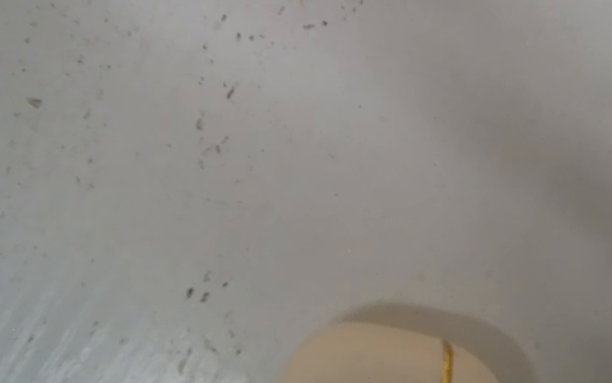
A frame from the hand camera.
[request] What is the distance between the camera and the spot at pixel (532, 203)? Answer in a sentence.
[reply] The distance between the lens and the spot at pixel (532, 203) is 9.9cm.
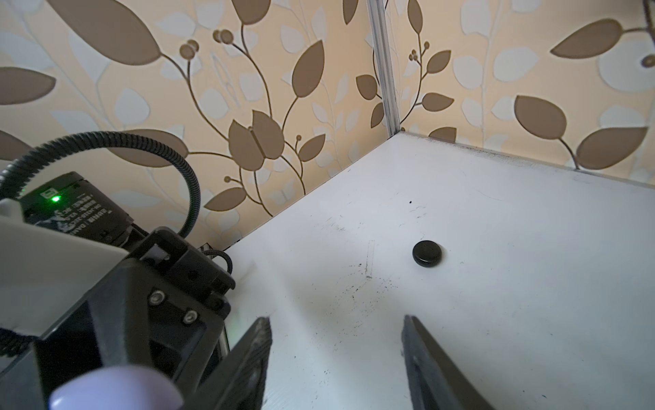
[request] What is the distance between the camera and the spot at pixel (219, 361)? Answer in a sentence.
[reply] The distance between the lens and the spot at pixel (219, 361) is 35.6cm.
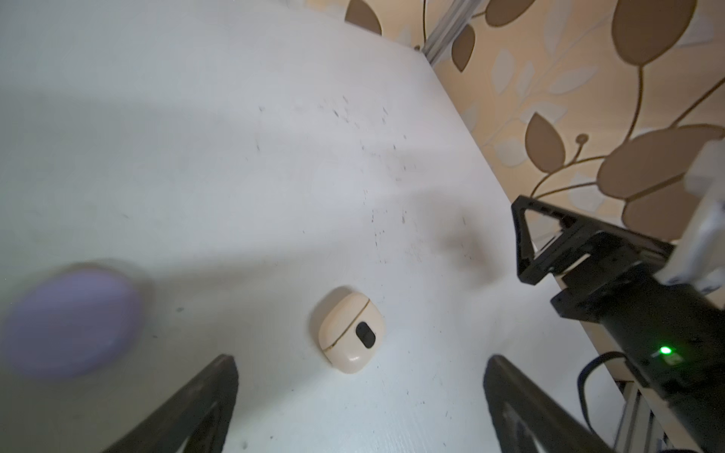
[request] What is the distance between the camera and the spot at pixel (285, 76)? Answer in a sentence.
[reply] The distance between the lens and the spot at pixel (285, 76) is 30.9cm.
